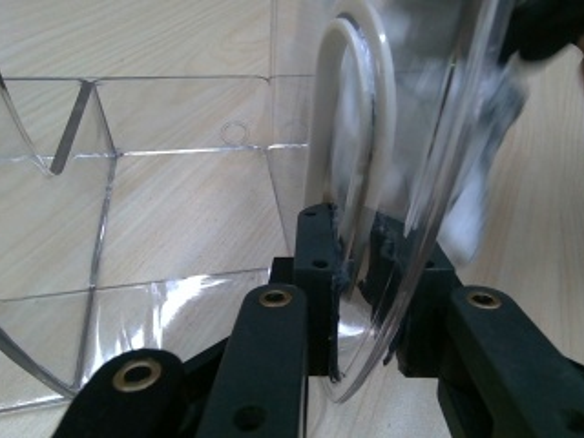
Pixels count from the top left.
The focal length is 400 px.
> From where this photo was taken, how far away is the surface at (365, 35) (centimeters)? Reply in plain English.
From the viewpoint of this photo, the surface at (365, 35) is 8.6 centimetres away.
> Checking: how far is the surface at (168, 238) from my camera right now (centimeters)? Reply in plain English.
The picture puts the surface at (168, 238) at a depth of 17.6 centimetres.
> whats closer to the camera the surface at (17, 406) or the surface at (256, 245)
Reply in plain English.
Looking at the surface at (17, 406) and the surface at (256, 245), what sits nearer the lens is the surface at (17, 406).
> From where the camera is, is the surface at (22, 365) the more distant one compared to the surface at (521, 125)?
No.
